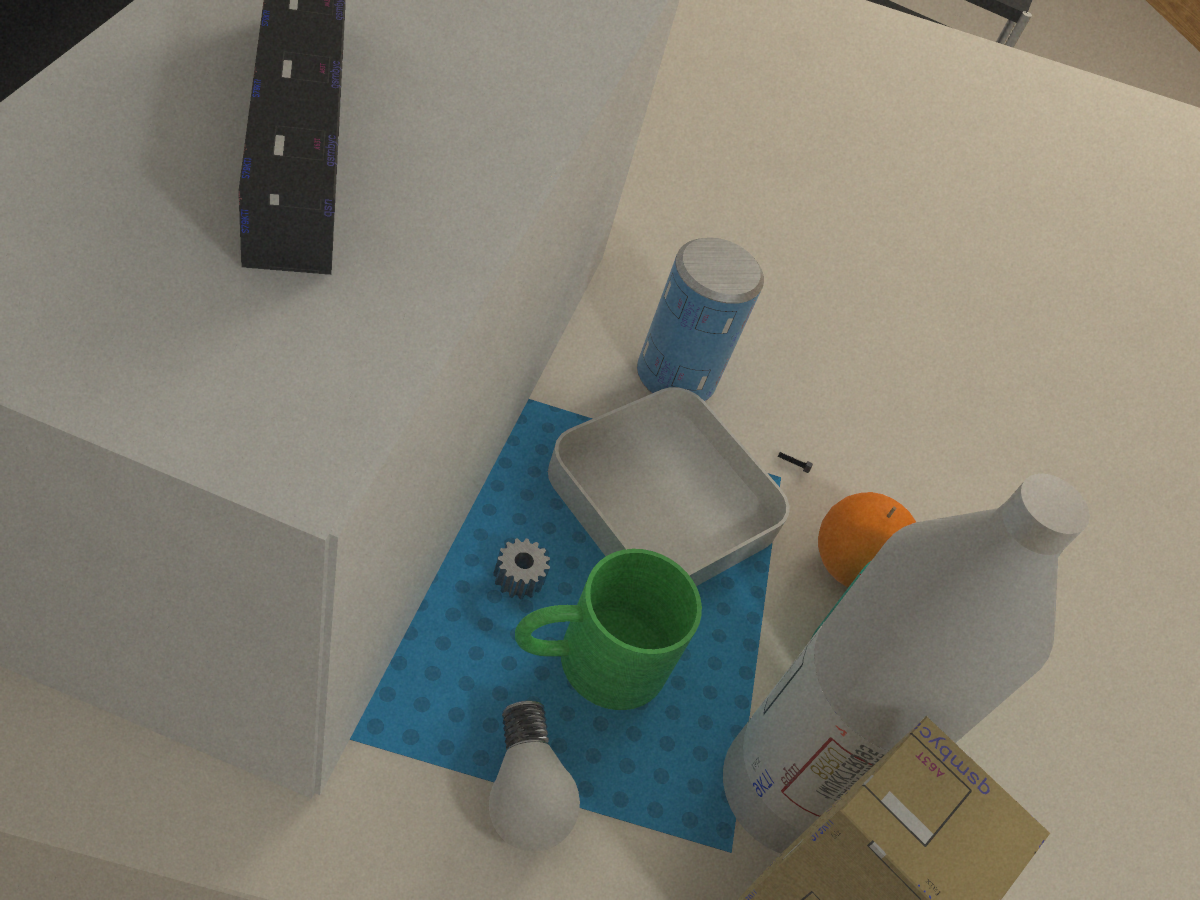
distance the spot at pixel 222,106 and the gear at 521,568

About 33cm

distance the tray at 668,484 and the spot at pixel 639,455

About 3cm

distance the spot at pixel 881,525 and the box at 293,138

About 46cm

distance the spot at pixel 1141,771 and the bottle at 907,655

About 37cm

